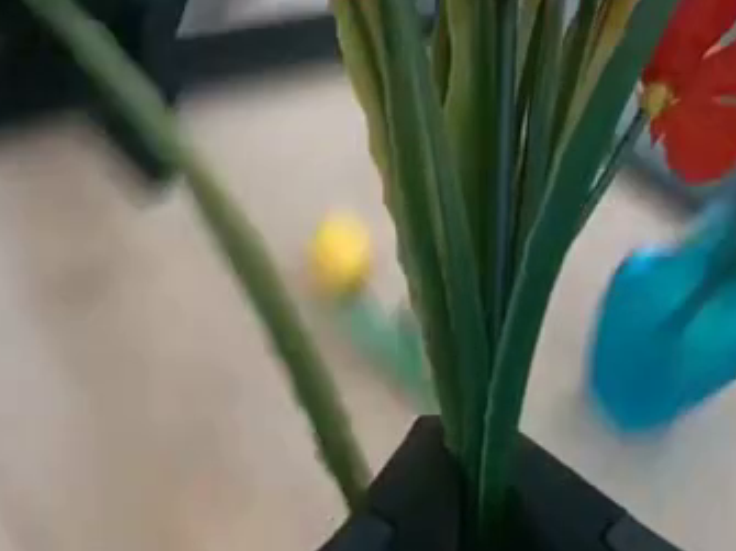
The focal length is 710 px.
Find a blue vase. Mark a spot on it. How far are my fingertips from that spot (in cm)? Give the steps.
Where the fingertips would meet: pixel (476, 444), depth ~ 10.9 cm
Blue vase: pixel (675, 347), depth ~ 34.1 cm
Forward = object depth - fingertip depth = 34.1 - 10.9 = 23.2 cm
Right of the fingertips ~ 11.8 cm
Down from the fingertips ~ -0.7 cm
Total distance = sqrt(forward**2 + right**2 + down**2) = sqrt(23.2**2 + 11.8**2 + (-0.7)**2) = 26.0 cm
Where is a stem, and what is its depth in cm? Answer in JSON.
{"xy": [88, 42], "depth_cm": 24.3}
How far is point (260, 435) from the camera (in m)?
0.34
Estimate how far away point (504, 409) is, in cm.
9.2
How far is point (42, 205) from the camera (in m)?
0.41
